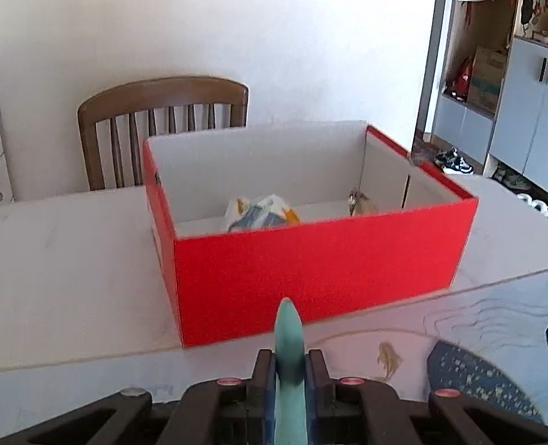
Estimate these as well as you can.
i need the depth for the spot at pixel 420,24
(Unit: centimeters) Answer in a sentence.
The distance between the lens and the spot at pixel 420,24 is 122.8 cm.
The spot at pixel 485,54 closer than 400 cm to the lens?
Yes
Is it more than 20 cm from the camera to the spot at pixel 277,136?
Yes
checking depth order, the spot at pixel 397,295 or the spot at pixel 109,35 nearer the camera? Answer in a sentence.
Weighing the spot at pixel 397,295 against the spot at pixel 109,35 for camera distance, the nearer is the spot at pixel 397,295.
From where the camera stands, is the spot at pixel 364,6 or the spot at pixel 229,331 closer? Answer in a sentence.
Looking at the spot at pixel 364,6 and the spot at pixel 229,331, the camera sits closer to the spot at pixel 229,331.
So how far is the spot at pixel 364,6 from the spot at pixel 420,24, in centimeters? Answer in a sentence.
Measured in 3D, the distance from the spot at pixel 364,6 to the spot at pixel 420,24 is 20.7 cm.
